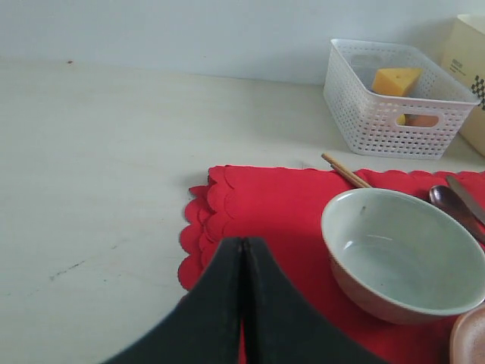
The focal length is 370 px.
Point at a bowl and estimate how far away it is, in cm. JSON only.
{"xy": [408, 265], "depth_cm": 34.3}
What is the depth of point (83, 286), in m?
0.30
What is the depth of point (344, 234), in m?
0.35
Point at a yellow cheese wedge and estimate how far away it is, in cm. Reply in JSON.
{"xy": [391, 81], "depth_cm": 51.3}
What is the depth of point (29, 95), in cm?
53.8
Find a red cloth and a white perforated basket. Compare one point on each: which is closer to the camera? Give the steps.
Red cloth: pixel (271, 204), depth ~ 38.8 cm
White perforated basket: pixel (366, 115), depth ~ 46.4 cm
Comparison: 38.8 < 46.4
Answer: red cloth
